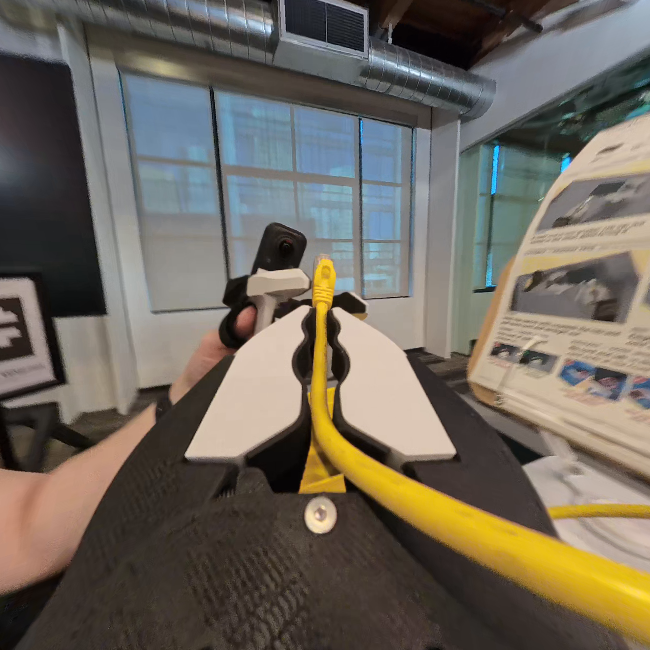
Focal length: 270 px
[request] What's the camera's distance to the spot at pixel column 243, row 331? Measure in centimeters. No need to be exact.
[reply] Depth: 20cm.
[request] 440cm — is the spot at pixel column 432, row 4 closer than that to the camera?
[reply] yes
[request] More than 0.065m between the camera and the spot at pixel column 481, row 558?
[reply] no
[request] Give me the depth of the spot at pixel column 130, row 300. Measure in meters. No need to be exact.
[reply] About 2.45m.
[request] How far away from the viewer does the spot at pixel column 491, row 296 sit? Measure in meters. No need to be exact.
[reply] Estimated at 4.09m.
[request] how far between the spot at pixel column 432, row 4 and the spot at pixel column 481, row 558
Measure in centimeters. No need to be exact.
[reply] They're about 390cm apart.
